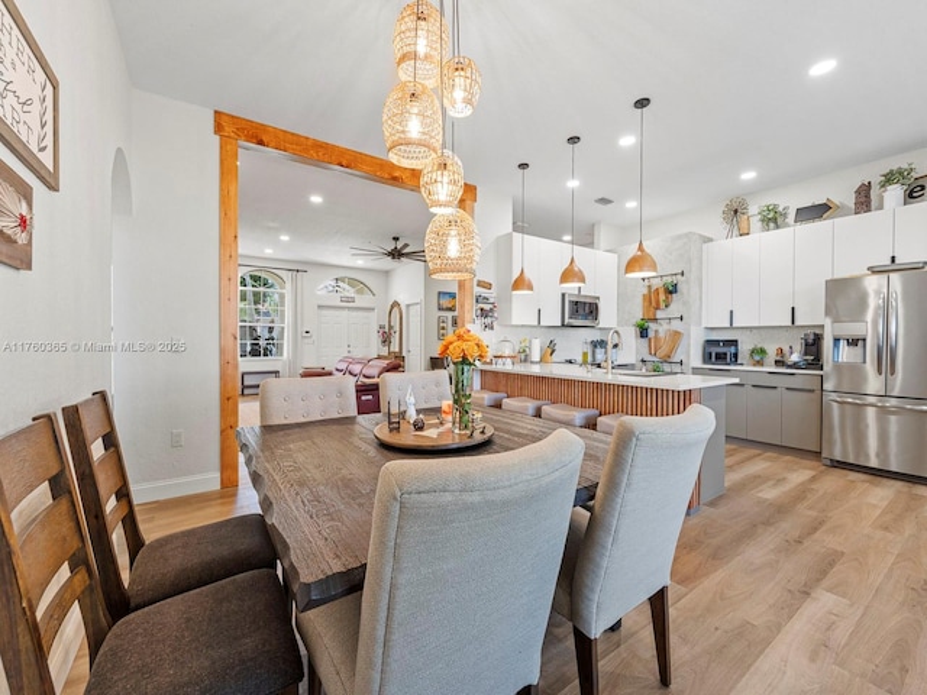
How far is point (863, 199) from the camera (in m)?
3.966
